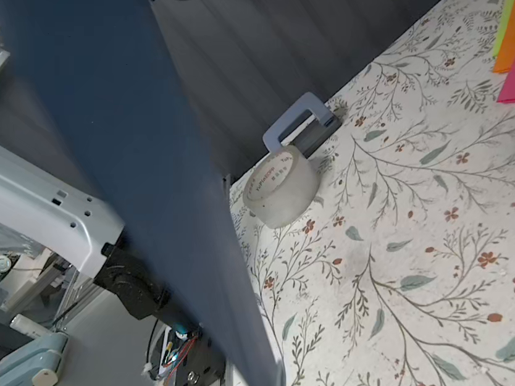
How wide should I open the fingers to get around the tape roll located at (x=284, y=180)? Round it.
9 centimeters
